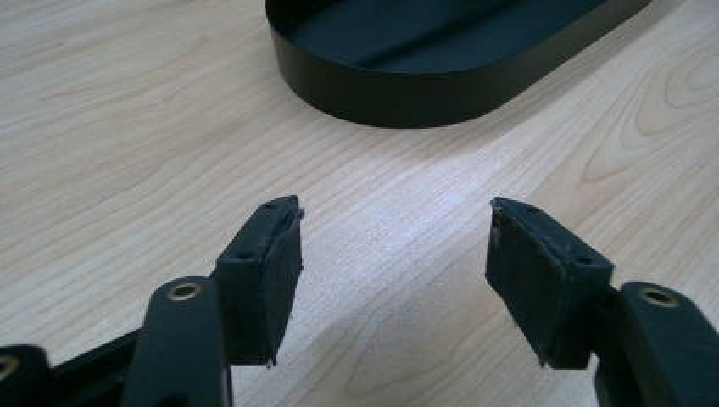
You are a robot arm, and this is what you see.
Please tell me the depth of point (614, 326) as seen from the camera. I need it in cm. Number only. 6.4
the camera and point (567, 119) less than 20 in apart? yes
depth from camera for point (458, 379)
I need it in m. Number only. 0.112
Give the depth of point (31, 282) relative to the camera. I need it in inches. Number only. 5.3
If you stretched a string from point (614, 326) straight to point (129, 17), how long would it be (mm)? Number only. 321
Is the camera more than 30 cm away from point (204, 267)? no
